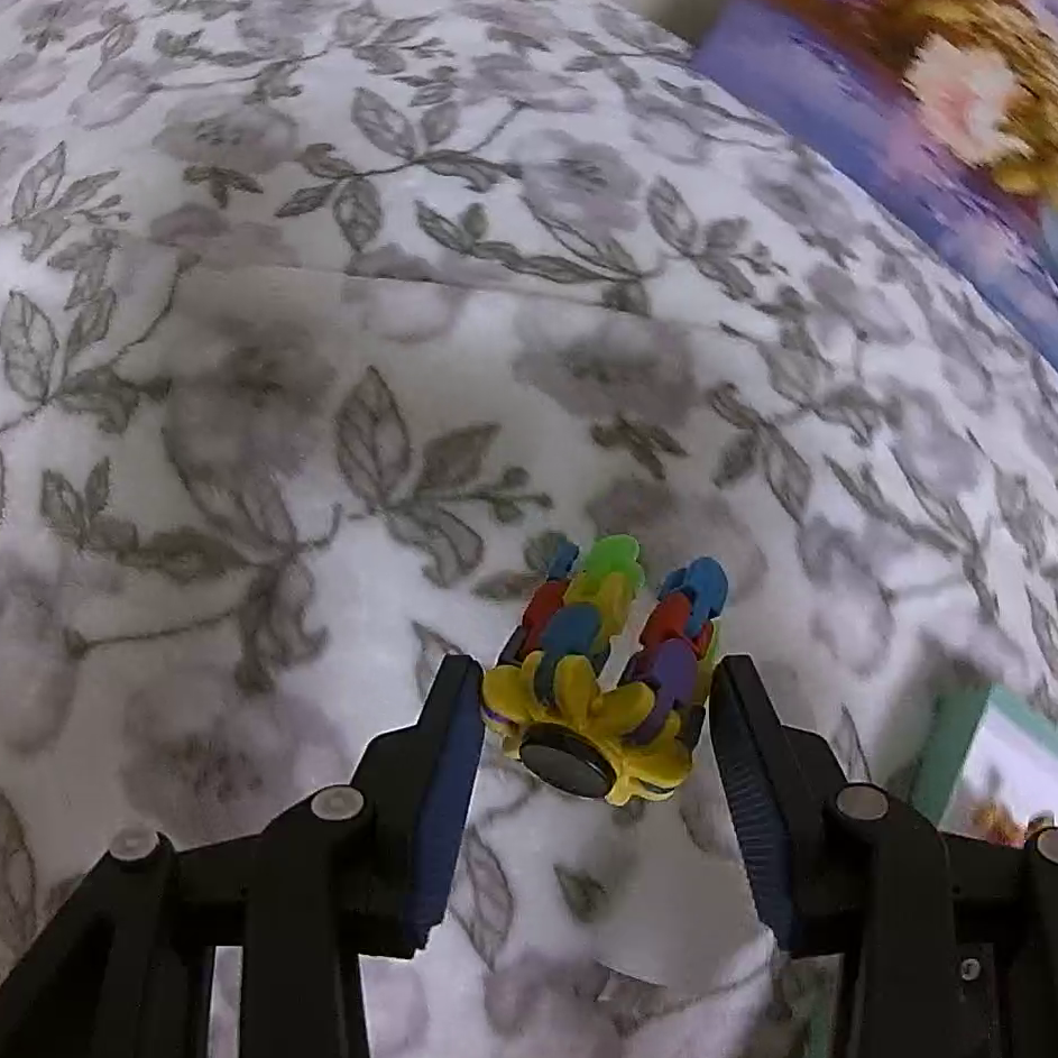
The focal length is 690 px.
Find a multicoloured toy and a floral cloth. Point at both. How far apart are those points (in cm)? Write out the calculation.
Multicoloured toy: pixel (622, 743), depth ≈ 10.3 cm
Floral cloth: pixel (178, 342), depth ≈ 20.8 cm
Gap in the image plane ≈ 17.7 cm
Depth gap = 20.8 − 10.3 = 10.5 cm
Total distance = √(gap in the image plane² + depth gap²) = √(17.7² + 10.5²) = 20.6 cm
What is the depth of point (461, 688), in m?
0.102
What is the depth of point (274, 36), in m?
0.280
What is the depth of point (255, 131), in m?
0.253
